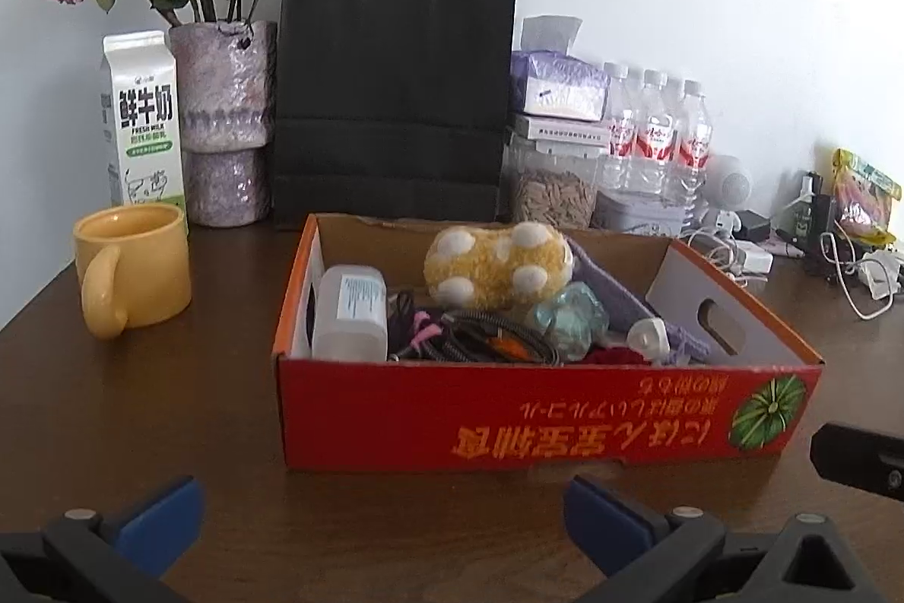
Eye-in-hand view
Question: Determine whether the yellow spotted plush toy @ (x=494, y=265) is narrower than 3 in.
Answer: yep

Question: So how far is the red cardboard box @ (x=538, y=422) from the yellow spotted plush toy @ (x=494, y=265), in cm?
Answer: Straight line: 12.7 cm.

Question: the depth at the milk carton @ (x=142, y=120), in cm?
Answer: 52.0 cm from the camera.

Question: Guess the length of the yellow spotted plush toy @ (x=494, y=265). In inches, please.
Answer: Roughly 4.0 in at its longest.

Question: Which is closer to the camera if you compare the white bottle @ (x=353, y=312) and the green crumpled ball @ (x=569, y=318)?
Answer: The white bottle is nearer the lens.

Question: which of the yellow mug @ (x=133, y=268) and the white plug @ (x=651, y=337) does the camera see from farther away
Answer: Farther: the yellow mug

